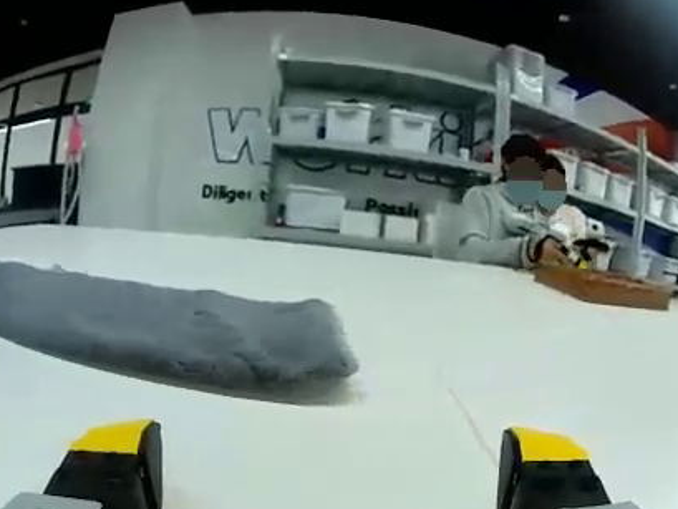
Say the depth of the spot at (251, 60).
=> 2.52m
Need depth of the spot at (387, 446) from the camera.
=> 0.16m
Given the spot at (405, 191) and the spot at (280, 274), return the one farther from the camera.
=> the spot at (405, 191)
